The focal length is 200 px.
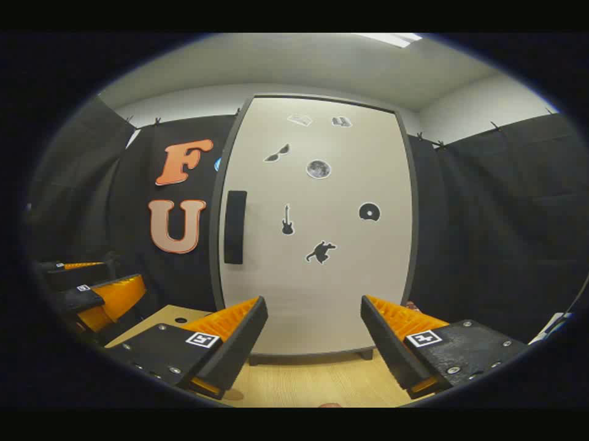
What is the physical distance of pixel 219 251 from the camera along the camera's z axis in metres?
0.314

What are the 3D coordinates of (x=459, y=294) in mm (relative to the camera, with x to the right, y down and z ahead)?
(806, 418, 638)

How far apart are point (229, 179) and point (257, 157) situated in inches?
2.62

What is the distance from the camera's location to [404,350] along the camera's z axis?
0.058m

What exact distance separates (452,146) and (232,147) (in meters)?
1.164

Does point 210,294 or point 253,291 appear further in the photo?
point 210,294

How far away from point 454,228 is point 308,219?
899 mm

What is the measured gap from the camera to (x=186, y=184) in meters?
0.695

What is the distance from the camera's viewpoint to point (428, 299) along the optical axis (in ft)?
2.688

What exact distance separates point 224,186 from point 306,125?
20.7cm

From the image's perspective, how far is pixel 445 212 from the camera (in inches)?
32.42

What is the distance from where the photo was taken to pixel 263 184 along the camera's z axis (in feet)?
1.081

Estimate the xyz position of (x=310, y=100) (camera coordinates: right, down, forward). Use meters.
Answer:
(0.029, -0.301, 0.356)

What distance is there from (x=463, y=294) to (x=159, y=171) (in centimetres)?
152.0

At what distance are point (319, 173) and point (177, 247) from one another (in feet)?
2.063

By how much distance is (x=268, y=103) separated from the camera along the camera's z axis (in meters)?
0.347

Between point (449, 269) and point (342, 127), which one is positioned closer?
point (342, 127)

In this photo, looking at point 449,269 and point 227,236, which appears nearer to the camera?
point 227,236

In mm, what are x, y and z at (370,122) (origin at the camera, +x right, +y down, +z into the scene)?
(163, -252, 362)

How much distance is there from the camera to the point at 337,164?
0.347 metres

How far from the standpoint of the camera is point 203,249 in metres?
0.703
